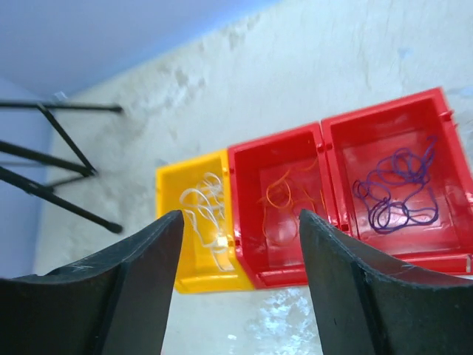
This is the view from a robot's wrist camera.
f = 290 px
How far laterally do the gripper fingers have to travel to be aligned with the yellow plastic bin at (209, 268)?
left by 0.048 m

how far left or right do the fingers have to go to be in line with the mid red bin at (279, 177)
right by 0.054 m

Given the gripper's current pointing direction, how far ahead of the fingertips is the mid red bin at (279, 177)?
0.190 m

